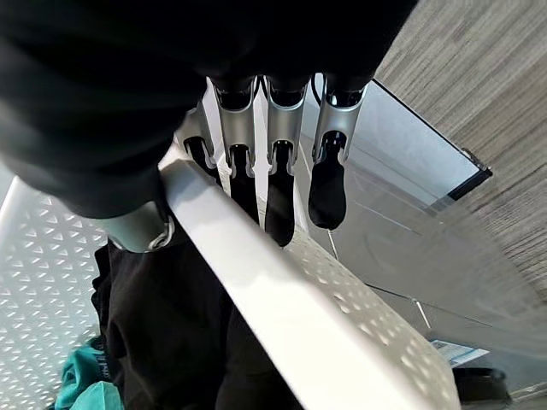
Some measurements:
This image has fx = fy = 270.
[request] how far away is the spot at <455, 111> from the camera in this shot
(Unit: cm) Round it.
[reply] roughly 101 cm
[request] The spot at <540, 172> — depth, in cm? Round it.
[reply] roughly 76 cm
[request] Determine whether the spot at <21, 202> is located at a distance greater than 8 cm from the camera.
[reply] yes
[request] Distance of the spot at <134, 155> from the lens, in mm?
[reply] roughly 61 mm
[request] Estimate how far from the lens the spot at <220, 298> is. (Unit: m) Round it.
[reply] roughly 0.11 m
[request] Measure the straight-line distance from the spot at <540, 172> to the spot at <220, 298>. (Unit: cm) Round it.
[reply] roughly 105 cm
